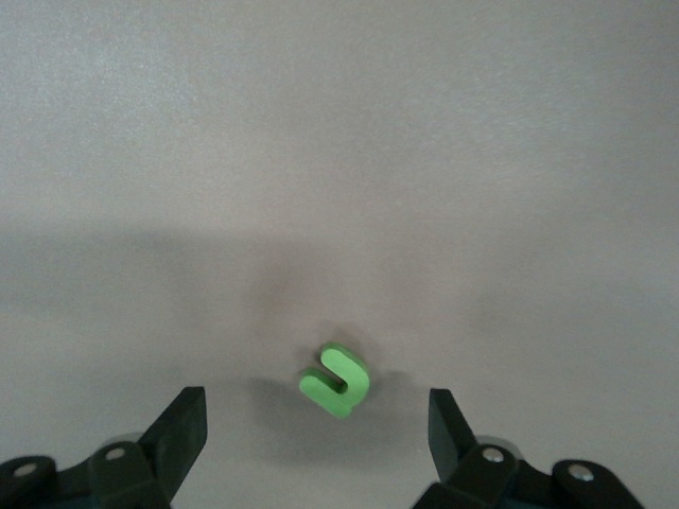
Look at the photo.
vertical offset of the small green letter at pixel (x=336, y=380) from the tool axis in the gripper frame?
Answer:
You need 1.2 centimeters up.
